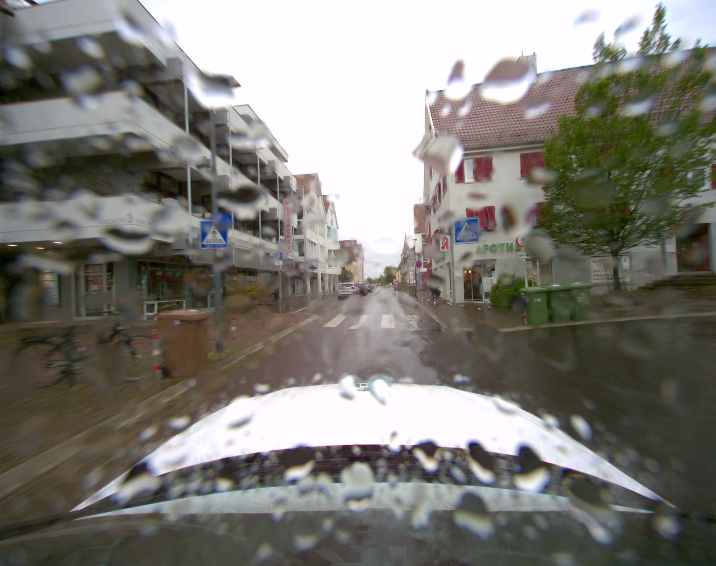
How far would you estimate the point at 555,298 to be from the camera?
302 inches

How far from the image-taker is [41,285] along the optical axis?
36.6 ft

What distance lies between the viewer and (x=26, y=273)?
11.4m

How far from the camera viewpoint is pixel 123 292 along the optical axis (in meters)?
10.8

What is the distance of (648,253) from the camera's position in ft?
42.0

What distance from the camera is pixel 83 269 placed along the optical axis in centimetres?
1106

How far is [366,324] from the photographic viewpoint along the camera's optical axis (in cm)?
957

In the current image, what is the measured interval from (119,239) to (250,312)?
561 cm

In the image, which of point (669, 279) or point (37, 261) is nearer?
point (37, 261)

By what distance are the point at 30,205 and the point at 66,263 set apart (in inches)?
114

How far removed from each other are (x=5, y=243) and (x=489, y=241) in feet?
65.4

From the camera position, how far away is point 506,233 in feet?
45.3

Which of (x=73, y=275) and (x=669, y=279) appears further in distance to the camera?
(x=669, y=279)

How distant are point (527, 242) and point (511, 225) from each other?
9.33ft

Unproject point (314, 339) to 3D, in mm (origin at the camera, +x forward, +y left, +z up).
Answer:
(7215, 1307, -1554)

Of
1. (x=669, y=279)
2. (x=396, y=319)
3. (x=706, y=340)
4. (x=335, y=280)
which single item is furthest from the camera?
(x=335, y=280)

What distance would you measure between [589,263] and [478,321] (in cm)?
860

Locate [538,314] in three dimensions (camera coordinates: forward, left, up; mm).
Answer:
(7748, -5075, -945)

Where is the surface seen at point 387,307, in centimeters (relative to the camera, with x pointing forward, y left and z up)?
(1606, -144, -152)

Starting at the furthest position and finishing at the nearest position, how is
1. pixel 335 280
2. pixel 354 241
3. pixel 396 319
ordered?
pixel 354 241, pixel 335 280, pixel 396 319

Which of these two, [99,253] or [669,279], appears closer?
[99,253]

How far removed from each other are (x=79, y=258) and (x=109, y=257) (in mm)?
1289

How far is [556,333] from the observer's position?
764 centimetres
